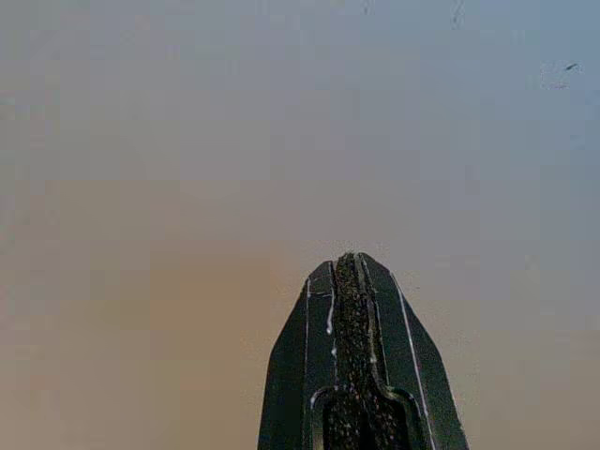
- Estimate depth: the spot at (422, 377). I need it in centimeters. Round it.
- 7 cm
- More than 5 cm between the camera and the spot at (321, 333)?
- Yes
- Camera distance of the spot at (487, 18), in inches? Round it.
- 5 in
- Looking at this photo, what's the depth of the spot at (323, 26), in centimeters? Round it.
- 14 cm
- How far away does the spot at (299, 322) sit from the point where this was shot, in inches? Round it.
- 3 in
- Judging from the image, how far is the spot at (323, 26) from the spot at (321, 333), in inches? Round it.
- 5 in
